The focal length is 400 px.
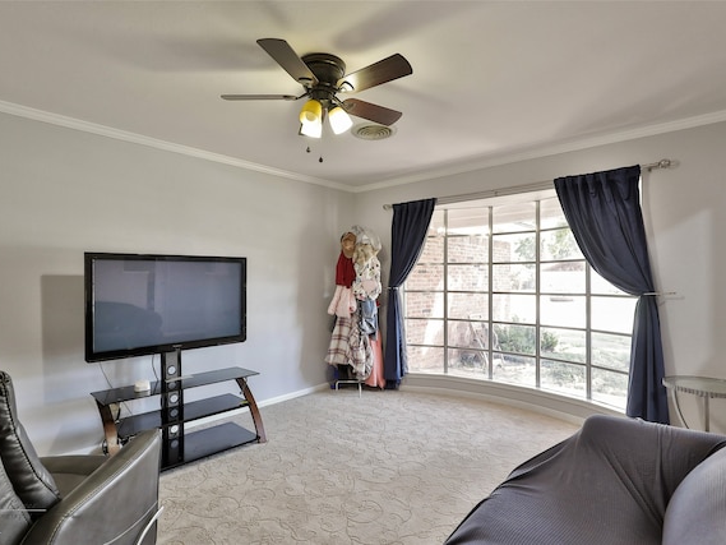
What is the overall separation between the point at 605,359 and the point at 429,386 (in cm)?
177

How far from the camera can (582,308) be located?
12.4ft

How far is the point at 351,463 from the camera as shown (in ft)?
9.20

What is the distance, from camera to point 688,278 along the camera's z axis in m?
3.00

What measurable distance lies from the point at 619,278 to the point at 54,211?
4.27m

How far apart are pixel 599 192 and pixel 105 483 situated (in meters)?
3.70

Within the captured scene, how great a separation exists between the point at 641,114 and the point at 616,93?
0.49m

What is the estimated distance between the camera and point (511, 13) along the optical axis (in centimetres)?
178

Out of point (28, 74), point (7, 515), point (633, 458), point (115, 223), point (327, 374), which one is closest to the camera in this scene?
point (7, 515)

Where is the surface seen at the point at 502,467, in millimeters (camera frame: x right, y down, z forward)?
(944, 1333, 2770)

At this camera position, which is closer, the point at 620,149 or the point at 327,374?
the point at 620,149

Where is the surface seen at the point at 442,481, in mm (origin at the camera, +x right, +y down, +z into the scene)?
(501, 1338, 2579)

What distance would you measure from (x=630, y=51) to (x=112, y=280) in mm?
3322

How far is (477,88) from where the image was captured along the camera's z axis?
8.07 ft

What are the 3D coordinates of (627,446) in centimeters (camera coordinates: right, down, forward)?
(107, 71, 167)

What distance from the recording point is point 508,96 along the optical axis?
2574 millimetres

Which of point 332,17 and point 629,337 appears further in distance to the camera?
point 629,337

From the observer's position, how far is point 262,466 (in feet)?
9.02

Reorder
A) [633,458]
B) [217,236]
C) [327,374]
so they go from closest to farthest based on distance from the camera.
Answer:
[633,458] < [217,236] < [327,374]

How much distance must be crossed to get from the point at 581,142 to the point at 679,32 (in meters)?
1.52

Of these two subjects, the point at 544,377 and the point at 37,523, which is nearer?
the point at 37,523

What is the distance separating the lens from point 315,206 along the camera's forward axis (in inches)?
182

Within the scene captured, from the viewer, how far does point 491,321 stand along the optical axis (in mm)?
4373
